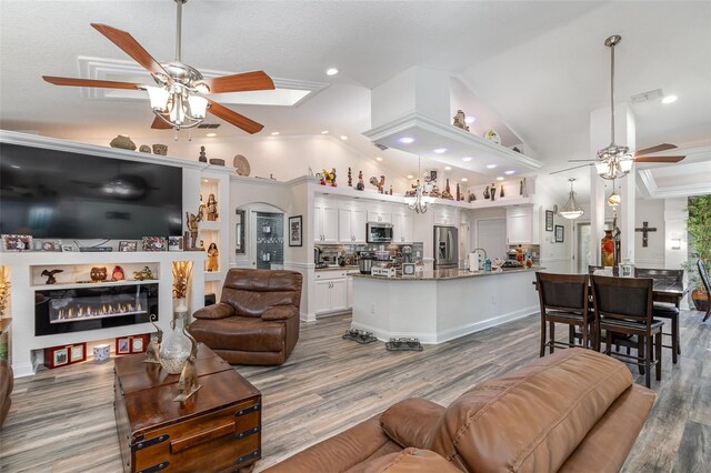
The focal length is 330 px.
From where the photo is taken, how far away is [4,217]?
3568mm

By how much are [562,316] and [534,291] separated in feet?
10.4

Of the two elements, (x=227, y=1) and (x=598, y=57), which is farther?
(x=598, y=57)

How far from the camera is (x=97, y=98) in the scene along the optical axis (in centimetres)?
351

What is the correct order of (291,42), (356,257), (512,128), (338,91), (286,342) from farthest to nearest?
(356,257), (512,128), (338,91), (286,342), (291,42)

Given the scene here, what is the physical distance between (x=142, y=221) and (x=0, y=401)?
2.76 metres

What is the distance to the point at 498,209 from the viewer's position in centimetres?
898

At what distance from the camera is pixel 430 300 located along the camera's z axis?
4.53 m

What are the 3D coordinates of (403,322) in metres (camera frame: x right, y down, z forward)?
(0.66, 1.18, 4.57)

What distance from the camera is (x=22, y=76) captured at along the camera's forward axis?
2963 millimetres

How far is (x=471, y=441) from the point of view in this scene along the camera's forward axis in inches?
28.6

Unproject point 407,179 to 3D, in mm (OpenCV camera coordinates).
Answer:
(1324, -1466, 8523)

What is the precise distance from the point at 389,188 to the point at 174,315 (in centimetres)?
541

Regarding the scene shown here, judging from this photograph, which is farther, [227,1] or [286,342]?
[286,342]

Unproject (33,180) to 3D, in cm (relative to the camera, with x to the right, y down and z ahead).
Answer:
(-360, -63, 372)

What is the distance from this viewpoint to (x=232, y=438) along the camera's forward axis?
1.86 metres

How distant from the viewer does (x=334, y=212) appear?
6637 millimetres

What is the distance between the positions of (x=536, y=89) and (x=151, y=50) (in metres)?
4.68

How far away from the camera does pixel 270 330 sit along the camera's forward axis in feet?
11.4

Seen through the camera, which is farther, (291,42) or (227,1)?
(291,42)

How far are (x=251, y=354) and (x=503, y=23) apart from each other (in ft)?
13.3

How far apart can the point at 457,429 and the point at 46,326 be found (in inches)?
184

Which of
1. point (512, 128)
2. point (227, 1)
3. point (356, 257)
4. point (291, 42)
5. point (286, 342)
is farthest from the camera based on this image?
point (356, 257)
